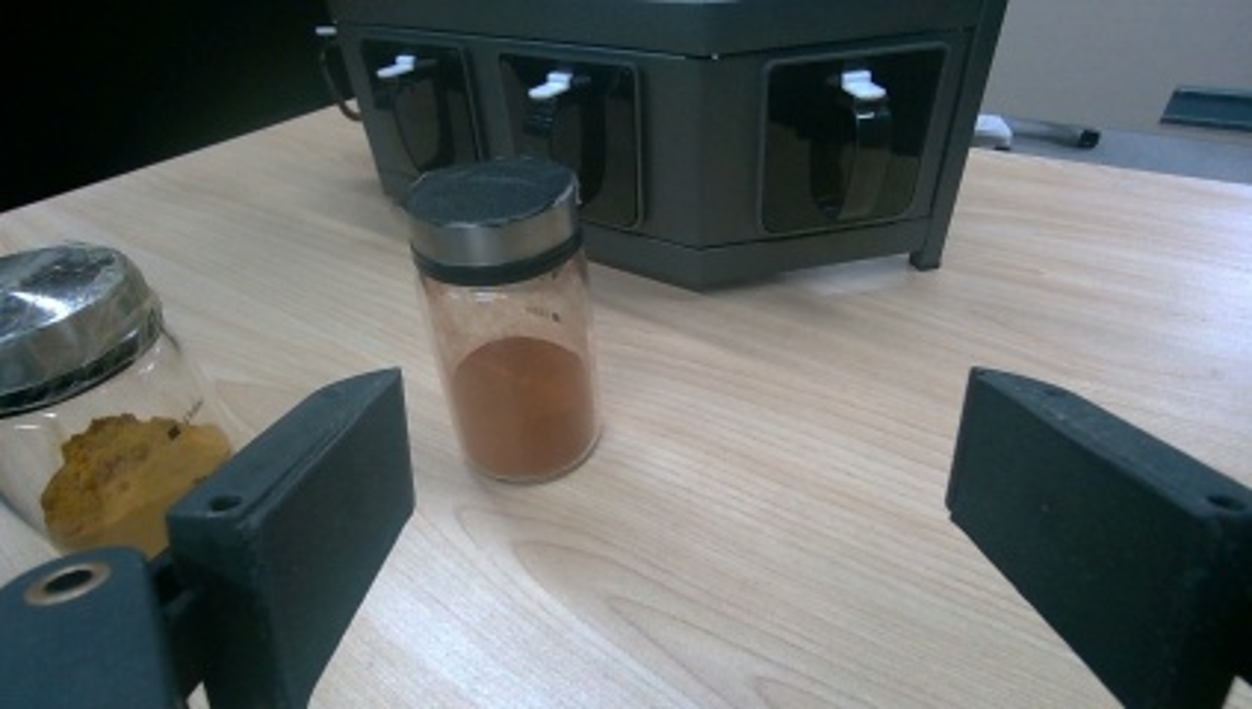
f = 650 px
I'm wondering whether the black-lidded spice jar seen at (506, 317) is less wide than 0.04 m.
no

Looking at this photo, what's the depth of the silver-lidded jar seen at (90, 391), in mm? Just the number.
195

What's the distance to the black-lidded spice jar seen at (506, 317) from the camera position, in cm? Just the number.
23.6

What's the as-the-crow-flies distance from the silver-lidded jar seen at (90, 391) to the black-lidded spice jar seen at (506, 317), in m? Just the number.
0.129

